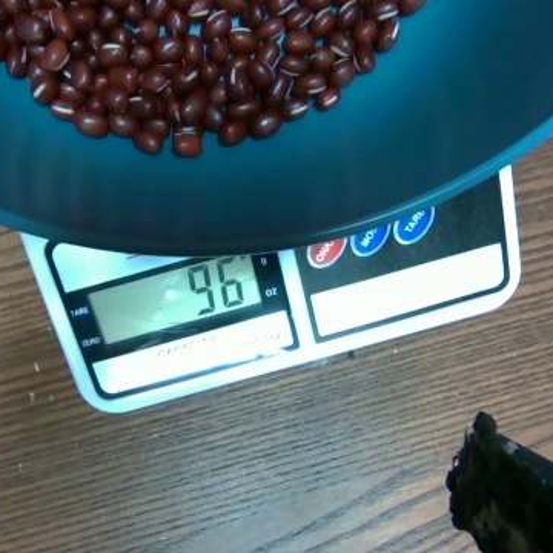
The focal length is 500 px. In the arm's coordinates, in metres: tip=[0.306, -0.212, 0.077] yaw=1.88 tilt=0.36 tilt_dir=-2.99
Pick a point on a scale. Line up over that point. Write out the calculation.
Scale: pixel (177, 324)
Spot straight below the gripper: (217, 360)
Gap right in the image ~ -0.013 m
Gap up in the image ~ 0.012 m
Image right, in the arm's axes = (cos(yaw), sin(yaw)) = (cos(1.88), sin(1.88)) = (-0.304, 0.953)
Image up, in the arm's axes = (-sin(yaw), cos(yaw)) = (-0.953, -0.304)
Move = gap right * image right + gap up * image up = -0.013 * (-0.304, 0.953) + 0.012 * (-0.953, -0.304) = (-0.007, -0.016) m
Target = tip + move = (0.306, -0.212) + (-0.007, -0.016) = (0.299, -0.228) m
Distance to move = sqrt((-0.007)**2 + (-0.016)**2) = 0.017 m
Lined up before moving (within 0.02 m)? 0.017 < 0.02, so yes
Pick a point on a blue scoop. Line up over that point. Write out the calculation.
Blue scoop: pixel (495, 68)
Spot straight below the gripper: (217, 360)
Gap right in the image ~ 0.051 m
Gap up in the image ~ 0.073 m
Image right, in the arm's axes = (cos(yaw), sin(yaw)) = (cos(1.88), sin(1.88)) = (-0.304, 0.953)
Image up, in the arm's axes = (-sin(yaw), cos(yaw)) = (-0.953, -0.304)
Move = gap right * image right + gap up * image up = 0.051 * (-0.304, 0.953) + 0.073 * (-0.953, -0.304) = (-0.085, 0.026) m
Target = tip + move = (0.306, -0.212) + (-0.085, 0.026) = (0.221, -0.186) m
Distance to move = sqrt((-0.085)**2 + 0.026**2) = 0.089 m
Lined up before moving (within 0.02 m)? 0.089 >= 0.02, so no
